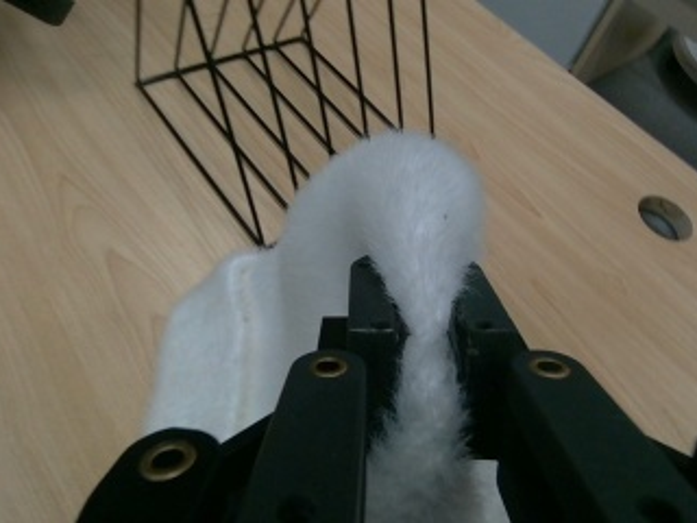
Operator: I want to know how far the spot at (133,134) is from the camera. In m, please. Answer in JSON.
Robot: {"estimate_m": 0.359}
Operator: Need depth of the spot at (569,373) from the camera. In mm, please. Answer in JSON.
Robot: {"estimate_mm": 67}
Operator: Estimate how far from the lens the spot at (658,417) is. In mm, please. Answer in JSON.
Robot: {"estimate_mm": 290}
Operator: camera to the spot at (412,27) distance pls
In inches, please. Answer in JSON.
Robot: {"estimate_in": 19.2}
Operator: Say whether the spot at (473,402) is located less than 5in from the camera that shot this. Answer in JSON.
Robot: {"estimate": true}
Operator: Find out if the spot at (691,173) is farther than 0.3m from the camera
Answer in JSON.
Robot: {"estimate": true}
